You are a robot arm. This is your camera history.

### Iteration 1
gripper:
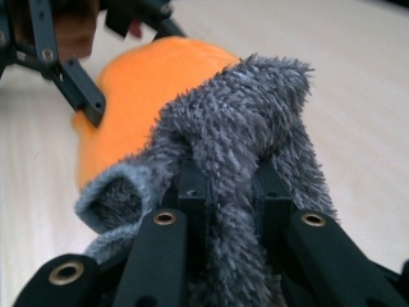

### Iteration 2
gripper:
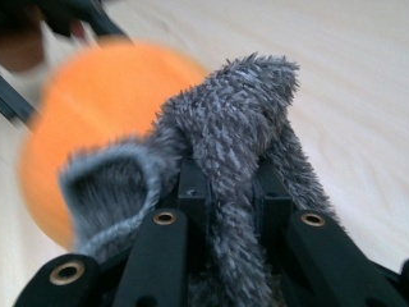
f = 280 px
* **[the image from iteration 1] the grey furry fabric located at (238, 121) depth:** 8.2 cm
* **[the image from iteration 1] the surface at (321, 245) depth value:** 6.1 cm

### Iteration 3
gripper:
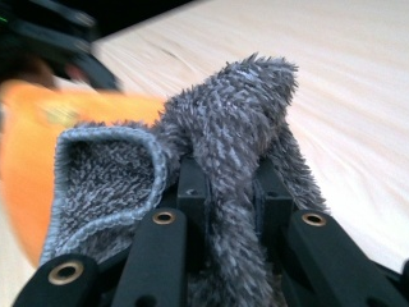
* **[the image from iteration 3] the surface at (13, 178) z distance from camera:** 12.7 cm
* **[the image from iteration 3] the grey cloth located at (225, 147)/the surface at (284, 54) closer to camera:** the grey cloth located at (225, 147)
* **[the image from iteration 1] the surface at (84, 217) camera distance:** 9.5 cm
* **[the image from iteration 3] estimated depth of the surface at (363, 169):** 20.3 cm
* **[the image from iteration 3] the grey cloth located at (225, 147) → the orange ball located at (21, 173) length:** 10.3 cm
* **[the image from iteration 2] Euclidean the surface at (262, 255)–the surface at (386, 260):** 10.9 cm
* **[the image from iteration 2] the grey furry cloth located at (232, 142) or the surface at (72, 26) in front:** the grey furry cloth located at (232, 142)
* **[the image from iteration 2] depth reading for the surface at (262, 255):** 7.6 cm
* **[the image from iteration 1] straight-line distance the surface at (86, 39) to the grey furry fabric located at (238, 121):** 16.5 cm
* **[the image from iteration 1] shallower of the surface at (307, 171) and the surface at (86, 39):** the surface at (307, 171)
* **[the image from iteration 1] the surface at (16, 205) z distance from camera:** 20.3 cm
